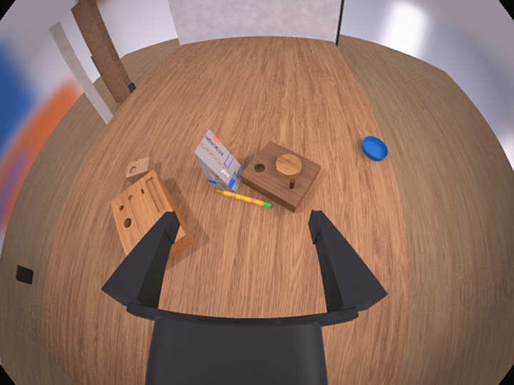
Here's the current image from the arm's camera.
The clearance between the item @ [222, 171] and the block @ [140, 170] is 5.9 in.
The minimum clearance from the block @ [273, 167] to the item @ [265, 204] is 0.3 in.
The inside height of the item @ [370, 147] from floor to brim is 0.6 in.
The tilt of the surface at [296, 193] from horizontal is 0°.
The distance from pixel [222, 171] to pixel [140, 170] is 8.1 in.
